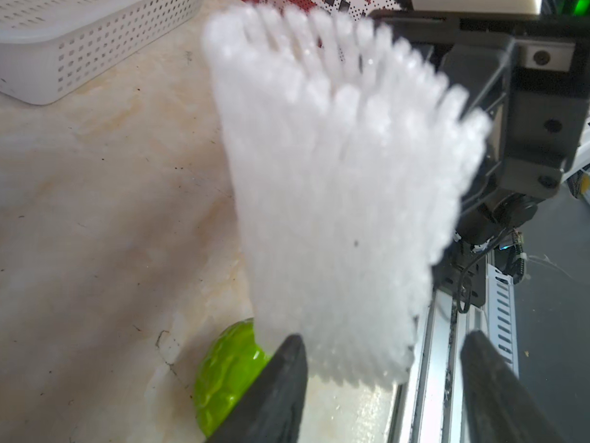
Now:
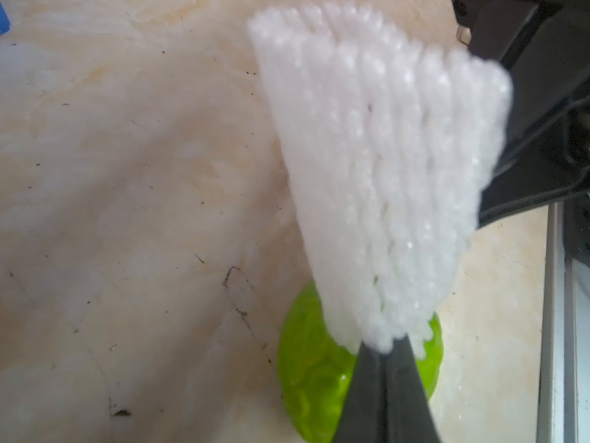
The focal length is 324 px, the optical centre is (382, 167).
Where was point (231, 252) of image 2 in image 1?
[162, 319]
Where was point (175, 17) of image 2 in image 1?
[113, 125]
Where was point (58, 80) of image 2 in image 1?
[14, 196]
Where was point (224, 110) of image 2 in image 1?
[156, 204]
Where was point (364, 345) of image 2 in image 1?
moved
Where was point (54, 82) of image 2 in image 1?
[11, 198]
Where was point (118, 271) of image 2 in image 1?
[72, 345]
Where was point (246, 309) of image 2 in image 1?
[173, 361]
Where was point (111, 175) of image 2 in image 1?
[63, 271]
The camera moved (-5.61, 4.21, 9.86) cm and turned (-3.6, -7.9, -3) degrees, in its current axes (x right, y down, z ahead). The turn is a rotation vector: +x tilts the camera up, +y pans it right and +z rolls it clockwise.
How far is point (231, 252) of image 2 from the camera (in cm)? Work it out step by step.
Match in image 1: (162, 319)
Lens distortion: small, but non-square pixels can throw off triangulation
Estimated depth ~ 18.9 cm
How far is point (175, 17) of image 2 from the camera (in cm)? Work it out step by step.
Match in image 1: (113, 125)
Lens distortion: small, but non-square pixels can throw off triangulation
Estimated depth ~ 27.6 cm
